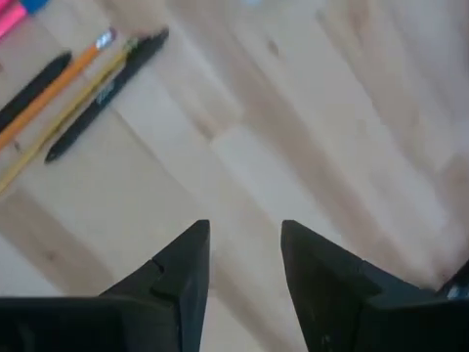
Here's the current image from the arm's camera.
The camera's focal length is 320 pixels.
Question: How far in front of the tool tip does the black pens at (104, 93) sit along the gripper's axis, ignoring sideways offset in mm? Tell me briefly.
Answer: 165 mm in the pointing direction.

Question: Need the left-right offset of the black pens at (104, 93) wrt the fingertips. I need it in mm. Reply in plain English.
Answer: 102 mm to the left to line up with the black pens at (104, 93).

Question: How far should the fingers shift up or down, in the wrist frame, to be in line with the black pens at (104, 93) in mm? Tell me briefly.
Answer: 30 mm up relative to the gripper axis.

